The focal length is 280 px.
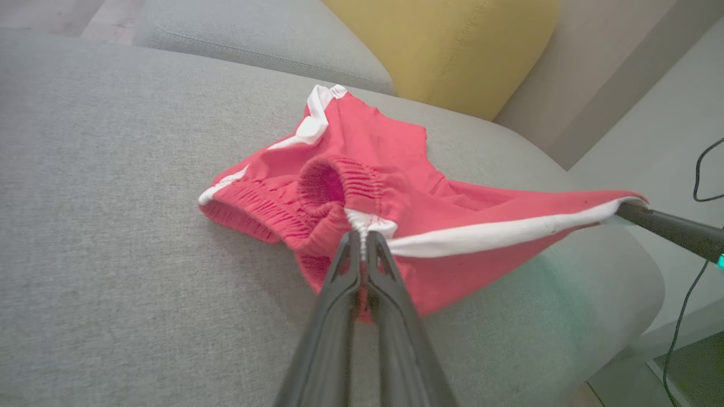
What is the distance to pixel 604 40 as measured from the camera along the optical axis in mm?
618

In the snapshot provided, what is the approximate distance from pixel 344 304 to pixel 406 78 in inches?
31.04

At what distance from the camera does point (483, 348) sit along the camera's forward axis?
218mm

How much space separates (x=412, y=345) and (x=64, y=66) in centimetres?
37.7

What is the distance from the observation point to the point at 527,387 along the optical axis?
220mm

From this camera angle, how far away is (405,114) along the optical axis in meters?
0.438

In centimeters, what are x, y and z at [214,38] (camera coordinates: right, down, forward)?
(-26.8, -32.3, 48.9)

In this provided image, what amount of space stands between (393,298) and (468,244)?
71 millimetres

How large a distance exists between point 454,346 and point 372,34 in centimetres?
94.5

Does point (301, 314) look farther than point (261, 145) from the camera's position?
No

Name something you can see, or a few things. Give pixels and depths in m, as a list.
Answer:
- yellow pillow (447, 45): 0.641 m

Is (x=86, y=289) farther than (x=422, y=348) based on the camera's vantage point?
Yes

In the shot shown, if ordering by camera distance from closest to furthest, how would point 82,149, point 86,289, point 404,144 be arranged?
point 86,289
point 82,149
point 404,144

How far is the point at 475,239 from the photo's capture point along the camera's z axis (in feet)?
0.437

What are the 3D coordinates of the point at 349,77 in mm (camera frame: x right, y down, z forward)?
(-30, -316, 630)

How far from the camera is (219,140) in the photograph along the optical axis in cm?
23.7

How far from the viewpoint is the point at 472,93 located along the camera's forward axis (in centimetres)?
72.1

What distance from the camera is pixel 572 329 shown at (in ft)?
0.912
